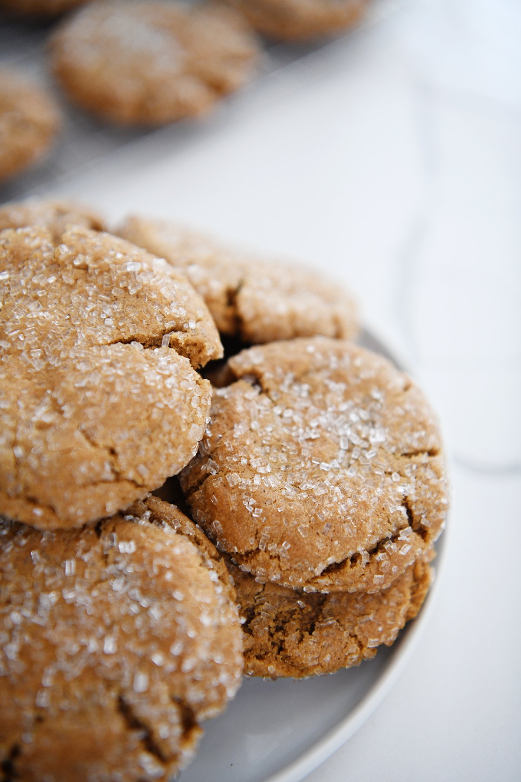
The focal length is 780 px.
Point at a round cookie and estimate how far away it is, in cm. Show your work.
Location: (318, 468)
Edges: (229, 367), (412, 560)
Apparent span = √((412 − 229)² + (560 − 367)²) = 266 px
Real span ≈ 7.0 cm
Depth = focal length × real span / apparent span = 780 × 7.0 / 266 = 20.5 cm
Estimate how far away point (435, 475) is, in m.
0.209
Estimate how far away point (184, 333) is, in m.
0.198
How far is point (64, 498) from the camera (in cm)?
17.6
